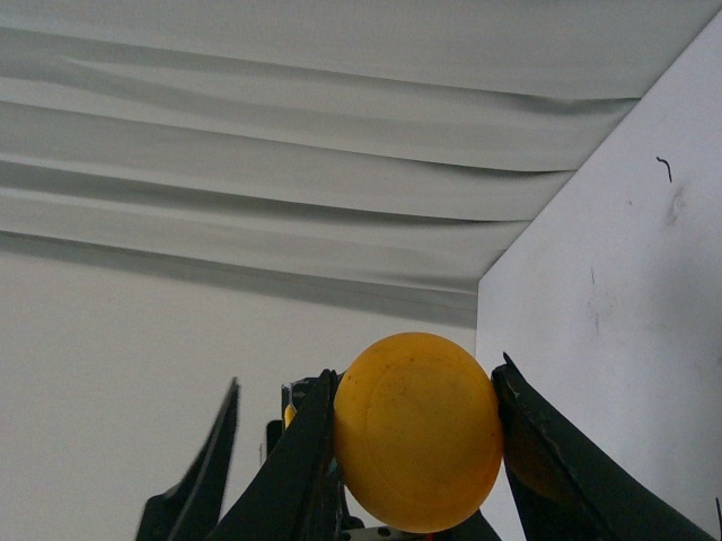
Measured from the camera, the surface at column 9, row 244 sits behind the surface at column 433, row 49 by 0.480 meters.
The camera is separated from the surface at column 27, row 76 by 0.403 meters.
The range from the camera to the surface at column 156, row 81 is 0.400 meters.
In the comparison between the surface at column 389, row 367 and the surface at column 702, row 432, the closer to the camera is the surface at column 389, row 367.
The camera is separated from the surface at column 575, row 379 by 0.461 meters.
